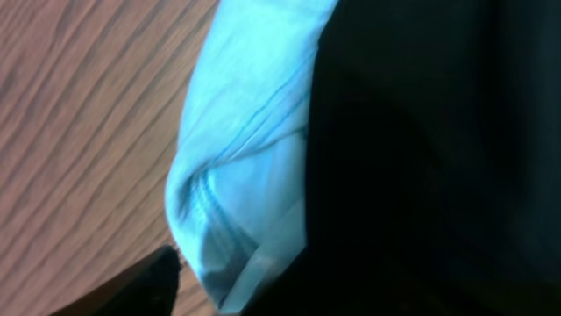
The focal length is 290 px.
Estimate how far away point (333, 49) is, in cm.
9.5
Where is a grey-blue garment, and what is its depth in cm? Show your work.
Pixel: (234, 190)
Endpoints: (178, 143), (303, 159)
Size in pixels = sqrt((303 - 178)**2 + (159 - 143)**2) = 126 px
Actual size ~ 4.9 cm
Distance = focal length * actual size / size in pixels = 290 * 4.9 / 126 = 11.3 cm
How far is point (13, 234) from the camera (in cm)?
14.7
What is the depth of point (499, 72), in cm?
9.1
